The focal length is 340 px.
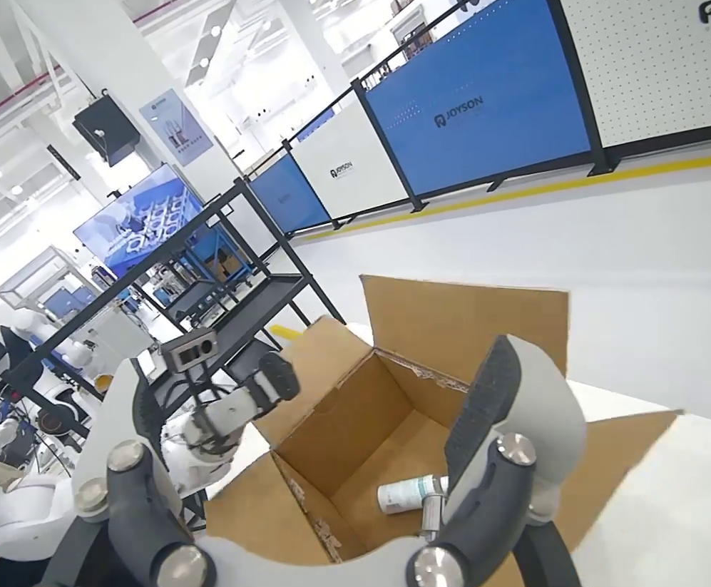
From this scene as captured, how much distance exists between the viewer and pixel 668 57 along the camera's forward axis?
5.395 ft

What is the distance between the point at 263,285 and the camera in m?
1.304

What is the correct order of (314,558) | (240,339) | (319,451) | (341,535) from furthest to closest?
1. (240,339)
2. (319,451)
3. (341,535)
4. (314,558)

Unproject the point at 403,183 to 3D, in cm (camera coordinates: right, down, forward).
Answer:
(41.4, -95.2, 327.2)

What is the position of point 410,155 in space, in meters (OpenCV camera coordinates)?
(0.440, -1.125, 3.047)

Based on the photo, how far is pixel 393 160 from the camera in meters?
3.180

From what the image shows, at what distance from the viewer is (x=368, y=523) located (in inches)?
19.28

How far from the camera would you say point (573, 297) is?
1.518 metres

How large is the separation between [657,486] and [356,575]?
0.473 meters

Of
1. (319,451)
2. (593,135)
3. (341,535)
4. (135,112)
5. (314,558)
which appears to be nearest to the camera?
(314,558)

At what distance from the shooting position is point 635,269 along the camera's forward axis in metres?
1.456

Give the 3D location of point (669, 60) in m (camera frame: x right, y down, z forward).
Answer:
(1.445, -1.075, 1.649)

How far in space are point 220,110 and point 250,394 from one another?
5.884m

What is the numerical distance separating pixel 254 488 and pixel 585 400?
47.0 centimetres

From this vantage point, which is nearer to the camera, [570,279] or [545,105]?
[570,279]

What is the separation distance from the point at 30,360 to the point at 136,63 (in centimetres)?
436.6

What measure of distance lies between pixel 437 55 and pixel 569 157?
3.464 ft

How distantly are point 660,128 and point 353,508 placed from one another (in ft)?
7.804

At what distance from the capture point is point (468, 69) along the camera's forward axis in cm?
229.8

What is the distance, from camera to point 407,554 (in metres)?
0.061

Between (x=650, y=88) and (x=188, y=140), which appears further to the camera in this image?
(x=188, y=140)

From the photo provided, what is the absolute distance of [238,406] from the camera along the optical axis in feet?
1.244

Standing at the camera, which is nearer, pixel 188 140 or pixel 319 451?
pixel 319 451
